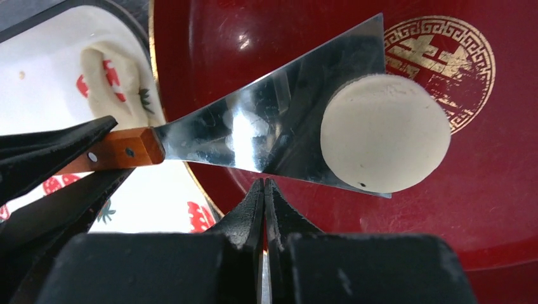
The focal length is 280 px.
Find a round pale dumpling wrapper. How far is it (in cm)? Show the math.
Pixel: (386, 139)
Endpoints: (339, 89), (423, 179)
Size in pixels = sqrt((423 - 339)**2 + (179 - 89)**2) = 123 px
Physical size ~ 5.1 cm
Distance = focal length * physical size / size in pixels = 280 * 5.1 / 123 = 11.6 cm
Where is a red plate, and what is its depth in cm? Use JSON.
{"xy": [460, 44], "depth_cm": 13.5}
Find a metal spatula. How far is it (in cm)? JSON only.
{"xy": [252, 133], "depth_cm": 14.2}
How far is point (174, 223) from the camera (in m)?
0.259
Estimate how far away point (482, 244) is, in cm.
18.2
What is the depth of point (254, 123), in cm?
14.0
